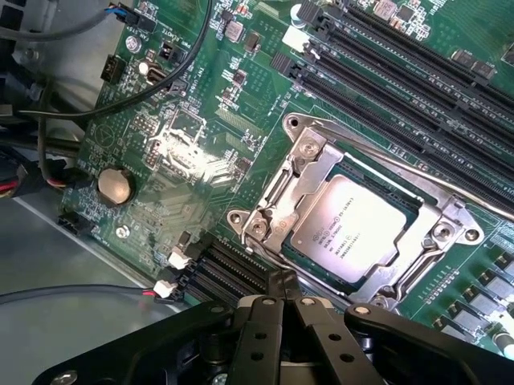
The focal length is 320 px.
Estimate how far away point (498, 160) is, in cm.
12.8
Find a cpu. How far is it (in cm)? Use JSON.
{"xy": [353, 228], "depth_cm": 14.4}
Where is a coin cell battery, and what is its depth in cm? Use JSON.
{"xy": [113, 185], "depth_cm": 17.1}
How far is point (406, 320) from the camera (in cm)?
9.8
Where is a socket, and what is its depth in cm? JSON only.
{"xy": [277, 205], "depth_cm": 15.2}
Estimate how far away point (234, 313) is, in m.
0.110
